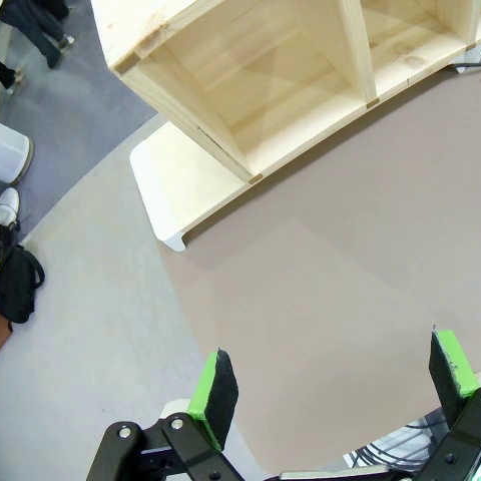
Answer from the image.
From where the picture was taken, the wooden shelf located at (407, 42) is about 0.458 meters away.
